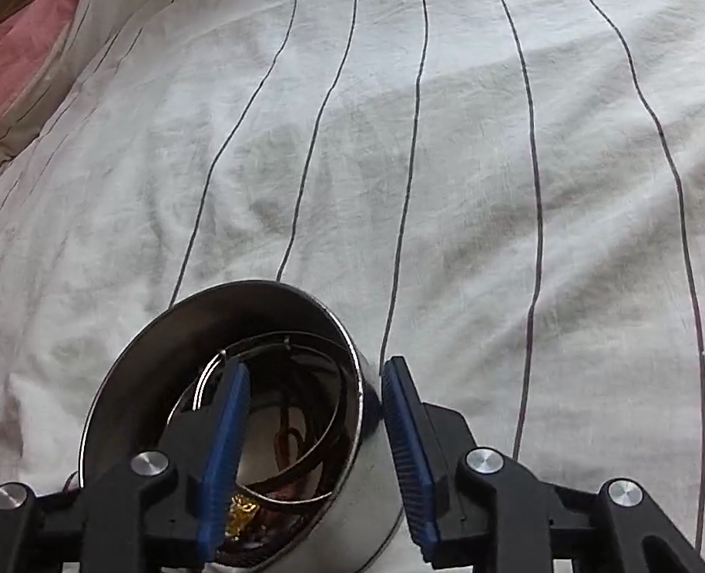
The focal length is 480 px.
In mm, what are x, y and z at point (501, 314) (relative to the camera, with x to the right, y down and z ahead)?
(48, 9, 148)

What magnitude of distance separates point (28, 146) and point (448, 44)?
1.512ft

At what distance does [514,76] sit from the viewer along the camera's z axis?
0.665 feet

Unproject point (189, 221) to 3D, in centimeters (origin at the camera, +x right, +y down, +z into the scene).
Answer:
(-8.3, -3.3, 23.0)

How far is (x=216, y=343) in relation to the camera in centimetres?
16.6

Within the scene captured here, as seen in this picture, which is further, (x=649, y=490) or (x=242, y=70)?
(x=242, y=70)

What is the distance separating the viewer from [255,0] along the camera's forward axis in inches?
15.98

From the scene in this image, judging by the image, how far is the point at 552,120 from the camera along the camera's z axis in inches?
7.01

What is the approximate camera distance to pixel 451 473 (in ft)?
0.261

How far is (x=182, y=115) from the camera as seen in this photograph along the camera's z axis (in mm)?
297

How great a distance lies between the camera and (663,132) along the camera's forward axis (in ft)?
0.491

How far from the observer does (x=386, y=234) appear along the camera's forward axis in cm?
18.9

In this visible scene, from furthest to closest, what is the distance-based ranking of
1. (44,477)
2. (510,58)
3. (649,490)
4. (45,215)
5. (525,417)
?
(45,215)
(510,58)
(44,477)
(525,417)
(649,490)

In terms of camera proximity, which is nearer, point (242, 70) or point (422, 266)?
point (422, 266)

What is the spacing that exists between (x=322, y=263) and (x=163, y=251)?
0.285 feet

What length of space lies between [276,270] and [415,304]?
0.067m

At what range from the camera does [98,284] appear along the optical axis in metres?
0.219

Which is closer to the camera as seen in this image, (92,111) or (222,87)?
(222,87)

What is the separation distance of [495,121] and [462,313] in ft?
0.300

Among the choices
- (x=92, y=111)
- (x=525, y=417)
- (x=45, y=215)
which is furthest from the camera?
(x=92, y=111)

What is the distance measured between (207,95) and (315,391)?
0.248m

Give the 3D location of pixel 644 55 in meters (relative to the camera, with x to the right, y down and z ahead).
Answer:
(0.144, -0.107, 0.177)
